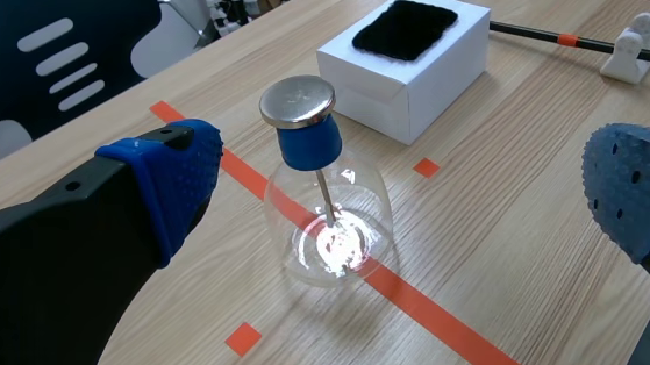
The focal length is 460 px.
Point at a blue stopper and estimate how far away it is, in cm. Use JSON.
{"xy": [312, 148], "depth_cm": 28.3}
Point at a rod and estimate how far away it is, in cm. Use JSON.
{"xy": [572, 41], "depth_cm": 51.0}
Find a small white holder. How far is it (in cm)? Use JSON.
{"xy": [622, 66], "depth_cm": 47.8}
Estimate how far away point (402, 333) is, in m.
0.320
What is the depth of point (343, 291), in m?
0.349
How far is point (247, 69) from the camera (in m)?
0.593
